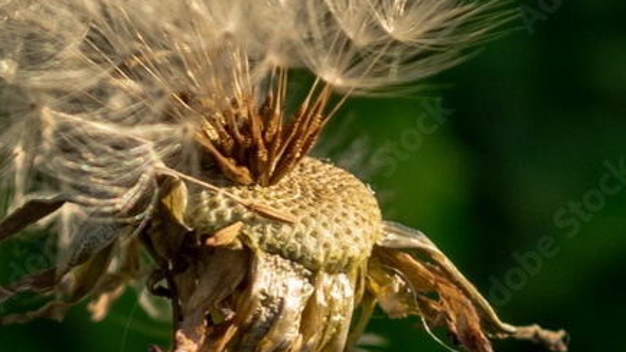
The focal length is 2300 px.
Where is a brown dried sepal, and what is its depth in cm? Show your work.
Pixel: (447, 303)
Edges: (371, 257), (566, 351)
Span in the image = √((566 − 371)² + (351 − 257)²) = 216 px
Real span ≈ 1.3 cm
Depth = focal length × real span / span in the image = 2300 × 1.3 / 216 = 13.8 cm
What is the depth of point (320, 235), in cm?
13.1
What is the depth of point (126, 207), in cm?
13.2
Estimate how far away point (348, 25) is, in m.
0.148
